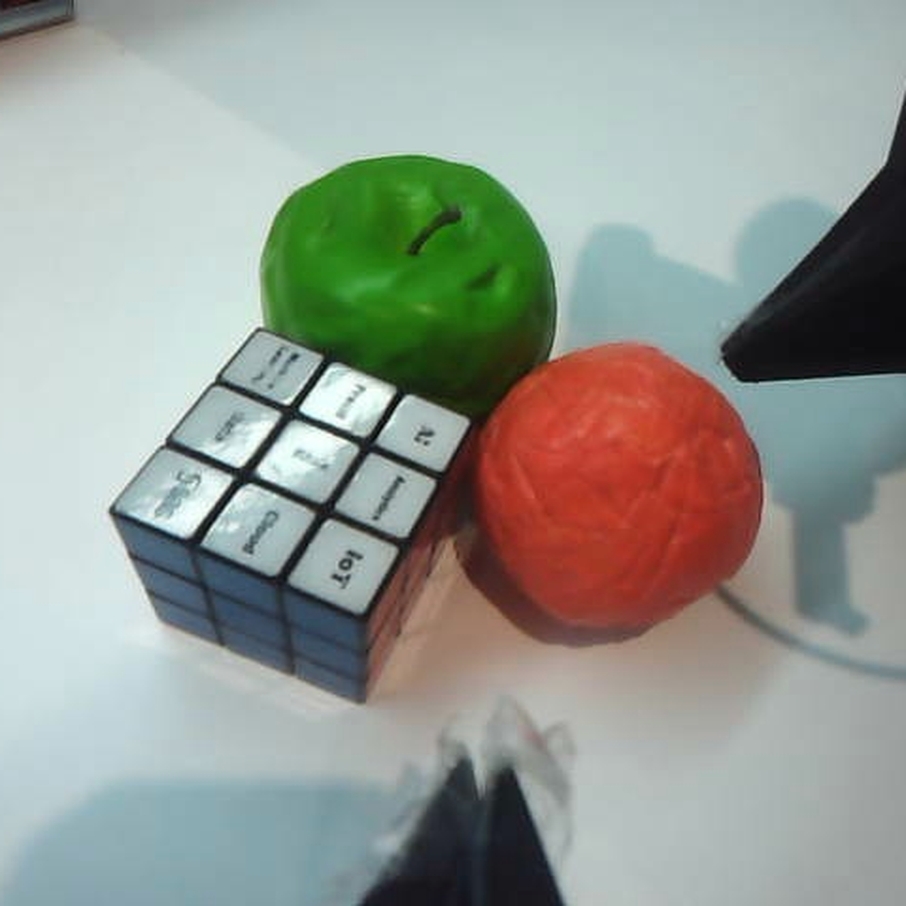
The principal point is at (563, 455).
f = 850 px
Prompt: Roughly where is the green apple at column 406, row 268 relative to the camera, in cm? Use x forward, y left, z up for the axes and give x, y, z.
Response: (20.3, 3.7, 4.4)

